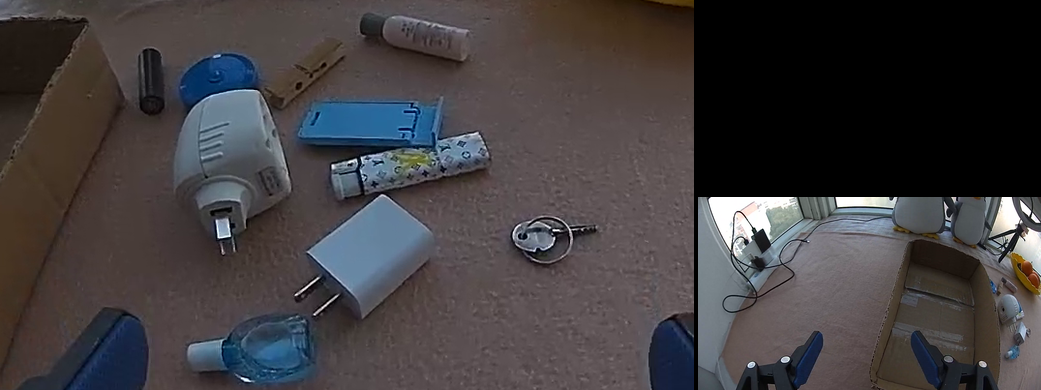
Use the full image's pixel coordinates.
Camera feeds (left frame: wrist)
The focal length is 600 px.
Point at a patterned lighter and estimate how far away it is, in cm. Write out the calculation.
Pixel: (414, 165)
Edges: (331, 184), (488, 150)
Apparent size = √((488 - 331)² + (184 - 150)²) = 161 px
Real size ≈ 8.3 cm
Depth = focal length × real size / apparent size = 600 × 8.3 / 161 = 30.9 cm
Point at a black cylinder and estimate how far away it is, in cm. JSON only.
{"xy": [152, 81], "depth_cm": 36.2}
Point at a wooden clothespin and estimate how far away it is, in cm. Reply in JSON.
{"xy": [307, 73], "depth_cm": 35.9}
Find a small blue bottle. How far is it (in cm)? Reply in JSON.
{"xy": [263, 349], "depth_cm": 23.7}
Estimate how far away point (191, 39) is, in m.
0.409
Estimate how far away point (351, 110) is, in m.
0.341
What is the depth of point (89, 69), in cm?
32.0
